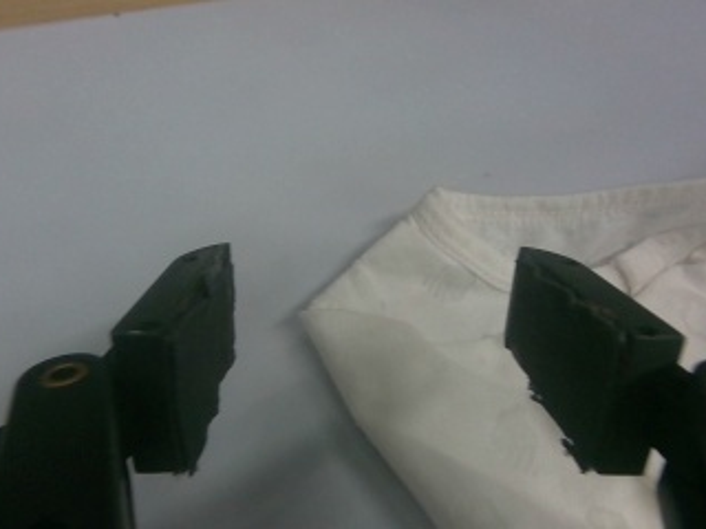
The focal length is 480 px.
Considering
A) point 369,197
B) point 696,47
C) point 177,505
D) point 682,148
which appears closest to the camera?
point 177,505

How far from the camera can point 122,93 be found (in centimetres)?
18.2

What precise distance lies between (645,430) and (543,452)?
0.06 m

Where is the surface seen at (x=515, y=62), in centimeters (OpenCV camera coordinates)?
(8.5, -10.6, 25.5)

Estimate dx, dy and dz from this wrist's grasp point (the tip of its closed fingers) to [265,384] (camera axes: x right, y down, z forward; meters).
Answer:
(-0.027, 0.025, 0.014)

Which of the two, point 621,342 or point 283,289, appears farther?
point 283,289

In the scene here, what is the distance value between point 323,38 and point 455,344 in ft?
0.54

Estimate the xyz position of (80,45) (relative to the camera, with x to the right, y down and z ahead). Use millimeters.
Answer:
(-114, -92, 194)

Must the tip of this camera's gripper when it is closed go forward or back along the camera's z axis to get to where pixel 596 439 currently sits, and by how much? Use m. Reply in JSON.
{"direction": "back", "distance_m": 0.041}

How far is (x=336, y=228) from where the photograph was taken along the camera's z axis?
0.17 m

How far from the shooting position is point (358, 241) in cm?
16.3

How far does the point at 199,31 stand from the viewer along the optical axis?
0.707 feet

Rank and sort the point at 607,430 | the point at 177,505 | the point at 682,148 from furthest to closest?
the point at 682,148 > the point at 177,505 > the point at 607,430

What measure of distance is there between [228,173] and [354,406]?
9.4cm

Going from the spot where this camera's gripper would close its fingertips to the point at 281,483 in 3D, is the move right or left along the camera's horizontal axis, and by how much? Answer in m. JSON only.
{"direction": "left", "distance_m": 0.021}

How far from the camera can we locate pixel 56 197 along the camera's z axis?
5.85 inches

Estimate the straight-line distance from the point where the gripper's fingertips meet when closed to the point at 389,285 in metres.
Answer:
0.04

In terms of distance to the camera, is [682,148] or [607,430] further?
[682,148]

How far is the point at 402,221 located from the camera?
172 mm

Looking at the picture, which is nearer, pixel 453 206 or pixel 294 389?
pixel 294 389

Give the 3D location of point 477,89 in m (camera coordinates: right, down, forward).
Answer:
(0.060, -0.084, 0.233)

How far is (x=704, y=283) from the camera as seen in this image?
0.604 feet

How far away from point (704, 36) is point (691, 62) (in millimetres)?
46

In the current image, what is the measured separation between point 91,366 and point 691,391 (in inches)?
3.23

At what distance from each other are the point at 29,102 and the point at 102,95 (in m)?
0.03

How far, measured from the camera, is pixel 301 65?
0.22 metres

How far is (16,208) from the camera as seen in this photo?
0.471ft
